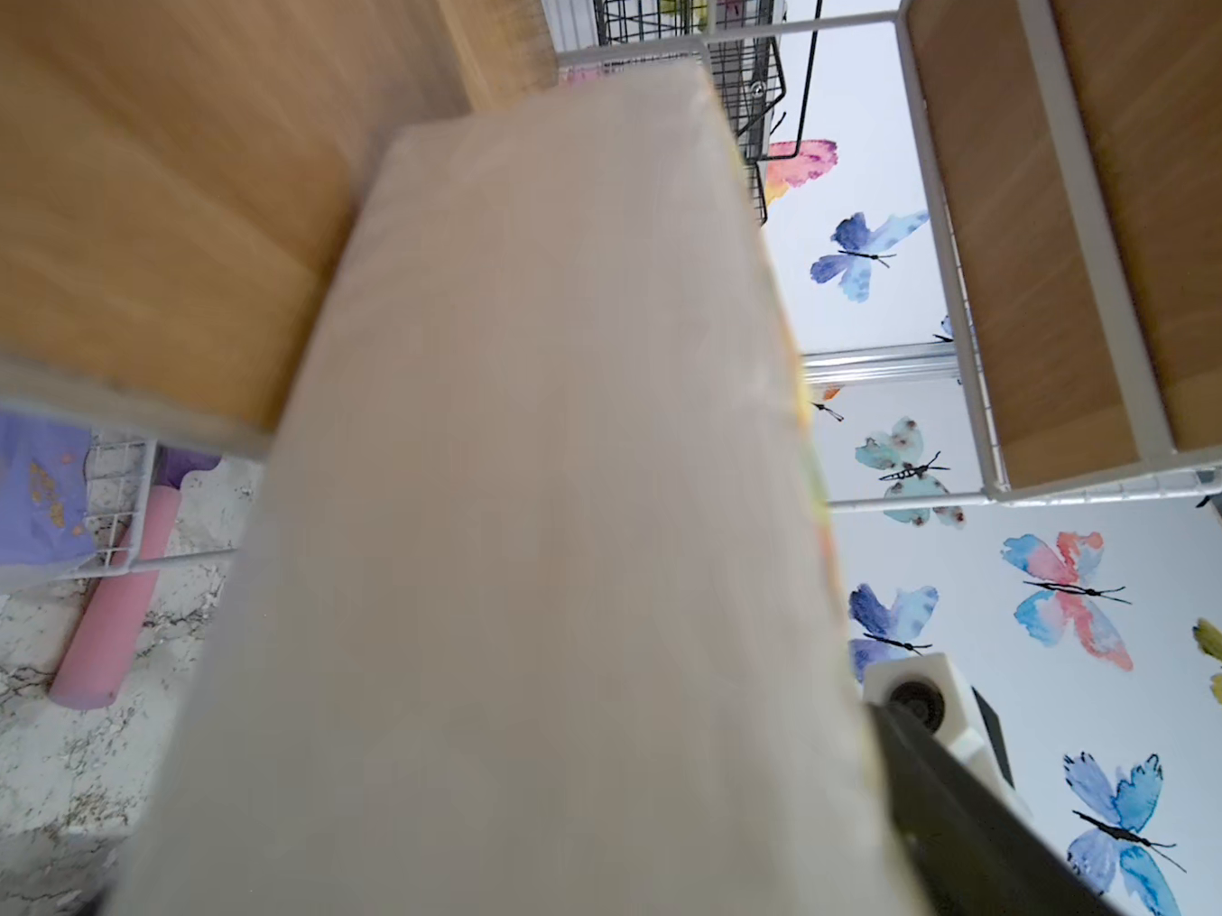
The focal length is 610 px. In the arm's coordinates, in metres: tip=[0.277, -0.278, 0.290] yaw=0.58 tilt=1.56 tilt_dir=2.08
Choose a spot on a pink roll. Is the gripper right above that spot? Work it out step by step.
Pink roll: at (114, 613)
Where the gripper would land: left of the image
Gap right in the image ≈ 0.125 m
Gap up in the image ≈ 0.144 m
Image right, in the arm's axes = (cos(yaw), sin(yaw)) = (cos(0.58), sin(0.58)) = (0.836, 0.548)
Image up, in the arm's axes = (-sin(yaw), cos(yaw)) = (-0.548, 0.836)
Move = gap right × image right + gap up × image up = 0.125 × (0.836, 0.548) + 0.144 × (-0.548, 0.836) = (0.026, 0.189) m
Target = tip + move = (0.277, -0.278) + (0.026, 0.189) = (0.303, -0.089) m
Length of the move = √(0.026² + 0.189²) = 0.191 m
Lined up (within 0.02 m)? 0.191 ≥ 0.02, so no
